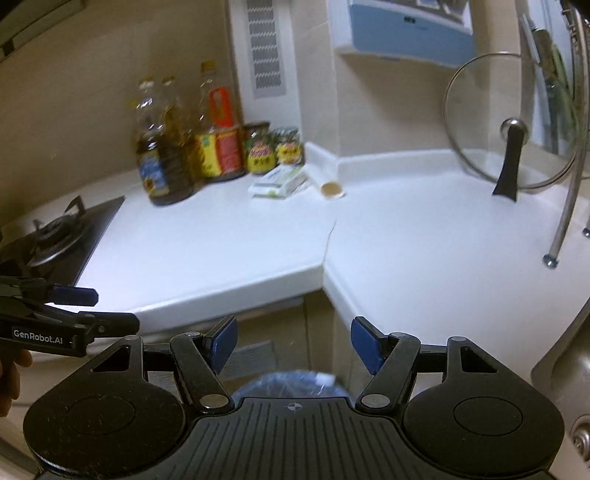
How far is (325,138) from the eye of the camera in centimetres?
54.0

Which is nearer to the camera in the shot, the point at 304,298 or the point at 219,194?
the point at 304,298

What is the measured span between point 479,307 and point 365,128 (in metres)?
0.387

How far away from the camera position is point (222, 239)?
39.9 centimetres

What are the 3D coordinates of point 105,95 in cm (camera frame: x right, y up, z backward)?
(-51.7, 42.4, -55.9)

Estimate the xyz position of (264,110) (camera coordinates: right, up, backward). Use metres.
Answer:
(-0.059, 0.337, -0.625)

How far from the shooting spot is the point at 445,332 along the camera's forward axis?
0.217 m

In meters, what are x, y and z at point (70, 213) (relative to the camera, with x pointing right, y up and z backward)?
(-0.552, 0.082, -0.532)

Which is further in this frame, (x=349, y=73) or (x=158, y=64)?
(x=158, y=64)

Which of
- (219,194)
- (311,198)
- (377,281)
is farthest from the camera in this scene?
(219,194)

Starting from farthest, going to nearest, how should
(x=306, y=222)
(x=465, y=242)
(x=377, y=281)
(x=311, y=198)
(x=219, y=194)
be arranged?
(x=219, y=194)
(x=311, y=198)
(x=306, y=222)
(x=465, y=242)
(x=377, y=281)

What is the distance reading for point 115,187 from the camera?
68.9 cm

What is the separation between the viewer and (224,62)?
0.575 meters

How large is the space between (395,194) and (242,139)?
36.7cm

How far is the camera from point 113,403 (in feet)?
0.149

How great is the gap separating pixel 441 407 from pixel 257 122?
69.1 centimetres

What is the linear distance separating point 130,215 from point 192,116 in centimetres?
26.5

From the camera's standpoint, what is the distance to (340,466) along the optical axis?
3.6cm

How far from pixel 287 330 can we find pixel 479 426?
1.214 feet

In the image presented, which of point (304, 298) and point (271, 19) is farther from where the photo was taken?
point (271, 19)

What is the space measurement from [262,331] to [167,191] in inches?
13.83

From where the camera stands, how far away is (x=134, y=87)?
22.78 inches

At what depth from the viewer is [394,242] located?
350mm
